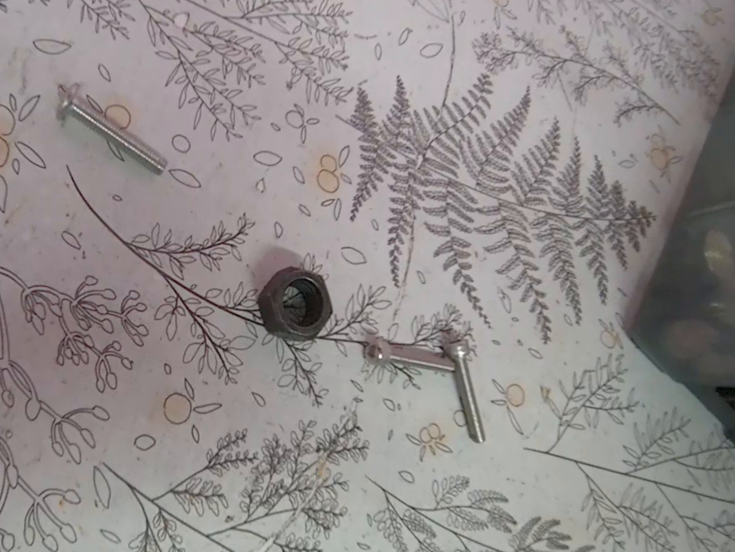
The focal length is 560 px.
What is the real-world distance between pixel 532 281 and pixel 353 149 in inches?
3.59

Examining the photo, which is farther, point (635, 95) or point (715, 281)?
point (635, 95)

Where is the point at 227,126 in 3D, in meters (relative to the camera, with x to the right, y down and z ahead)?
(-0.049, -0.048, 0.187)

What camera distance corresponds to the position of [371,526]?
19.7 cm

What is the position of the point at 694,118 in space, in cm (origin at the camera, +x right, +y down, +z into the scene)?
(14.9, -7.2, 33.0)

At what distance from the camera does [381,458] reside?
0.20 metres

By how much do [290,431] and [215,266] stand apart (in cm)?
5.6

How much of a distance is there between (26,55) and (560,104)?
225mm

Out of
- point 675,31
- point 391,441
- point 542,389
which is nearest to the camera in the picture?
point 391,441

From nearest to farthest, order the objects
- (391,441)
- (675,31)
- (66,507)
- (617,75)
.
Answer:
(66,507)
(391,441)
(617,75)
(675,31)

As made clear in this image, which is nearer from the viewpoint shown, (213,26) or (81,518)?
(81,518)

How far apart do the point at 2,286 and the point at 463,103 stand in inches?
7.49

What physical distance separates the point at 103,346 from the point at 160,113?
0.07m

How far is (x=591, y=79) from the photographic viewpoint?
0.29 m

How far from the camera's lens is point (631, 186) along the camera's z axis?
0.973ft

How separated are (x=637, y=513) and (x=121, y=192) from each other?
234 mm

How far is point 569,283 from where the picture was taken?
26.5 centimetres

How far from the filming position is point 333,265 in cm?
20.4

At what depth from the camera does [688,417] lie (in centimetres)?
29.1

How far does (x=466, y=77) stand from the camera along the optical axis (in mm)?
252

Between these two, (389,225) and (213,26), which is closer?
(213,26)

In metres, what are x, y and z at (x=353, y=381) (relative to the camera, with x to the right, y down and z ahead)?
(-0.007, 0.034, 0.201)

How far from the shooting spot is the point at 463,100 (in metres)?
0.25
